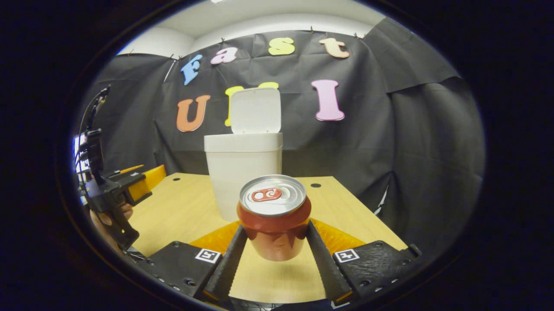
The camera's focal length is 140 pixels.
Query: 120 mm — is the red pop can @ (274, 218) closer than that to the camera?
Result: Yep.
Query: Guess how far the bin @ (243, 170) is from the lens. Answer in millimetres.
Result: 323
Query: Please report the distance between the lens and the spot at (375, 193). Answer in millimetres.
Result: 719
